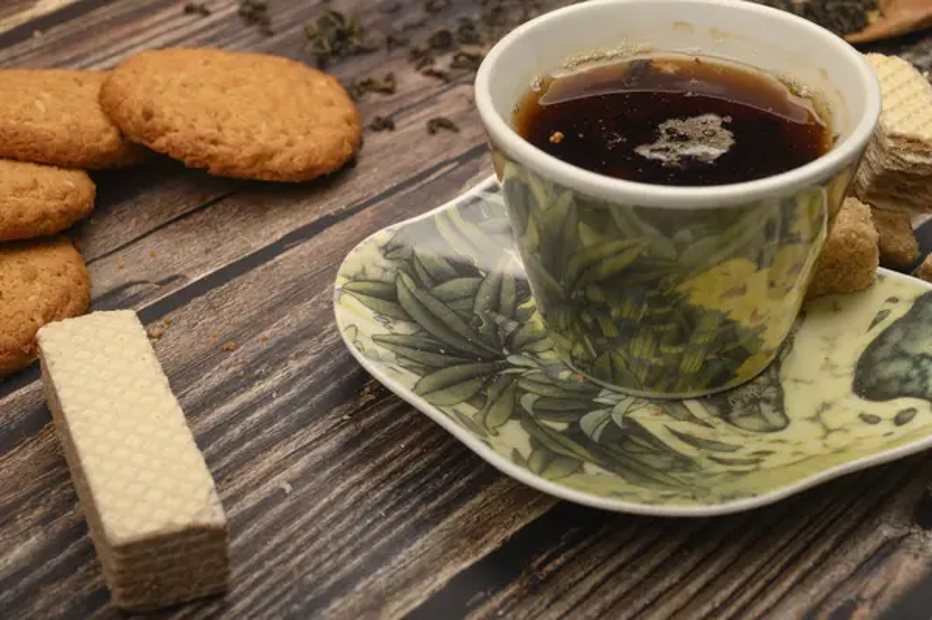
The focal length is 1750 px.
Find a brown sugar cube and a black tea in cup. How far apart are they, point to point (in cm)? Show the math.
Brown sugar cube: at (847, 254), depth ≈ 36.3 cm
Black tea in cup: at (673, 120), depth ≈ 35.4 cm
Gap across the image ≈ 4.6 cm
Depth gap = 36.3 - 35.4 = 0.9 cm
Total distance = sqrt(gap across the image^2 + depth gap^2) = sqrt(4.6^2 + 0.9^2) = 4.7 cm
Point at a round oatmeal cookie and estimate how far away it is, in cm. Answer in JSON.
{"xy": [235, 114], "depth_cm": 42.5}
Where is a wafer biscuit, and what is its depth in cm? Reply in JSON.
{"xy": [132, 463], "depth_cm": 32.2}
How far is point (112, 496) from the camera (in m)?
0.315
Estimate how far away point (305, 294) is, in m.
0.401
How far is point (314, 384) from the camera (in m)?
0.374
